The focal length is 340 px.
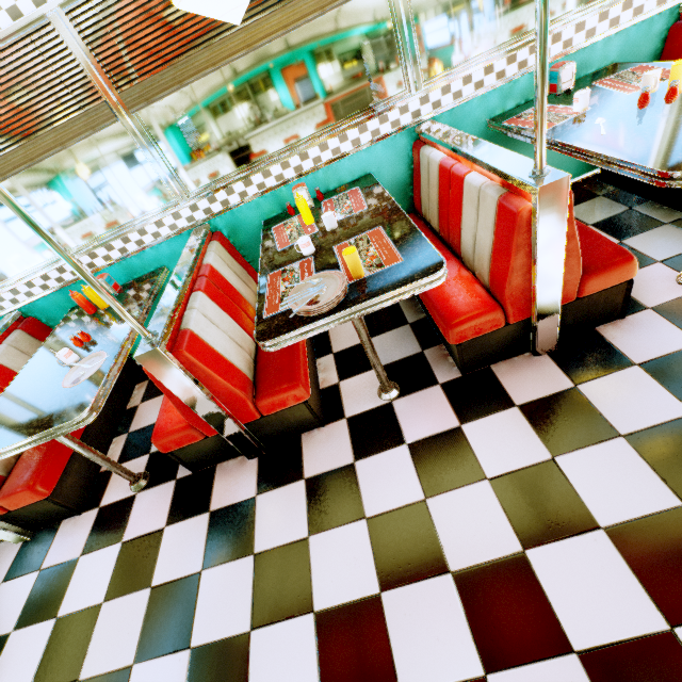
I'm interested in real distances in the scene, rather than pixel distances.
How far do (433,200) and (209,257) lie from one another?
1735 millimetres

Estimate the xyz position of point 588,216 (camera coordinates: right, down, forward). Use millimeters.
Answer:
(2092, -1048, 2879)

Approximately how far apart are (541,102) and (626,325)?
146 centimetres

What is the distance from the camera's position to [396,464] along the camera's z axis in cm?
197

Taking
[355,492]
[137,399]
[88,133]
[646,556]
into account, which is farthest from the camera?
[137,399]

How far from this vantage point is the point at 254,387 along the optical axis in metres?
2.22

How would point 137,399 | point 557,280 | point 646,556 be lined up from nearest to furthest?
1. point 646,556
2. point 557,280
3. point 137,399

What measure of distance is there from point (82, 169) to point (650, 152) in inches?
141

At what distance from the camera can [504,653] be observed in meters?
1.29

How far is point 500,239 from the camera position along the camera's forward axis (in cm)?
175

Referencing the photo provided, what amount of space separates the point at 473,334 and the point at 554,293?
46 cm

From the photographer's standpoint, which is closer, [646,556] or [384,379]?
[646,556]

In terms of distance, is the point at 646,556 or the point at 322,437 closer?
the point at 646,556

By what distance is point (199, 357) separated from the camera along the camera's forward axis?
186 cm

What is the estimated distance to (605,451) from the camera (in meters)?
1.64

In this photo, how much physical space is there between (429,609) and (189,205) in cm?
309

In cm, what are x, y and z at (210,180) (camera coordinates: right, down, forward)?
(-105, -130, 275)

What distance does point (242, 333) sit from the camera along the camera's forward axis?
240 centimetres

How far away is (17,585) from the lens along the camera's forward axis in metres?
2.33

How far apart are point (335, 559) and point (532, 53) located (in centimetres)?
361

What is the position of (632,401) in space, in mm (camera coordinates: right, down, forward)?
(1497, 309, 1751)

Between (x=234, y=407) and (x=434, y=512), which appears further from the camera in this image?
(x=234, y=407)

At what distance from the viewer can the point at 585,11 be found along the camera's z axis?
94.7 inches
